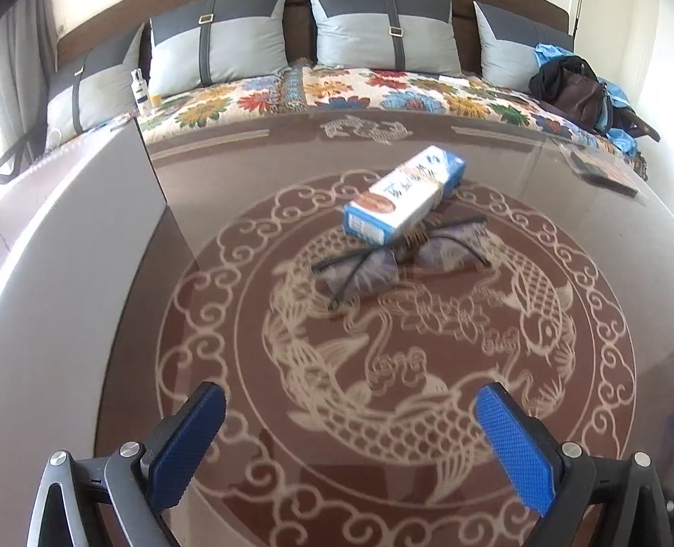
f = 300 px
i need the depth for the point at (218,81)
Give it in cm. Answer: 85.2 centimeters
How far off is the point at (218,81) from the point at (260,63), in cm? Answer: 16.4 centimeters
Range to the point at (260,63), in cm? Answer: 83.9 centimeters
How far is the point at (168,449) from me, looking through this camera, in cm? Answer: 6.4 centimeters
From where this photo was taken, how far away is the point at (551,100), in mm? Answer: 812 millimeters
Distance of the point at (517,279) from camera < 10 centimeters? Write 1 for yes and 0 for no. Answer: 0
